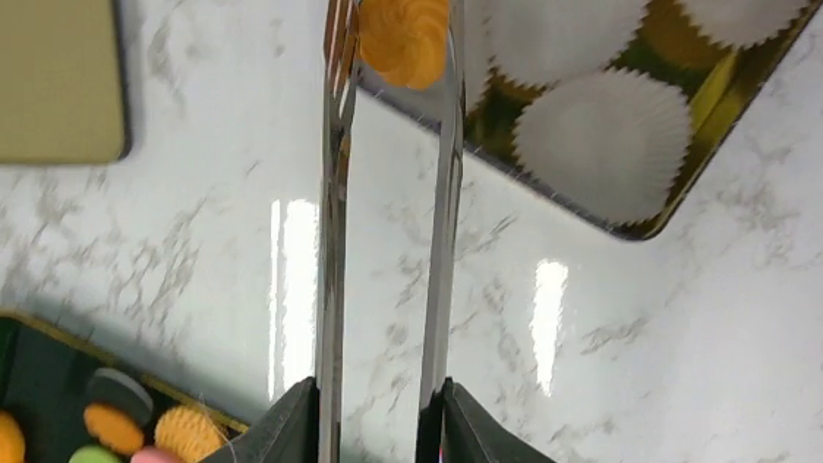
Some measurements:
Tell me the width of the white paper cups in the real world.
~0.075 m

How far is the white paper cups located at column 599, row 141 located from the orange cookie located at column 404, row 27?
~0.120 m

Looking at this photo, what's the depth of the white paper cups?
~0.269 m

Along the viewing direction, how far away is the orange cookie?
~0.197 m

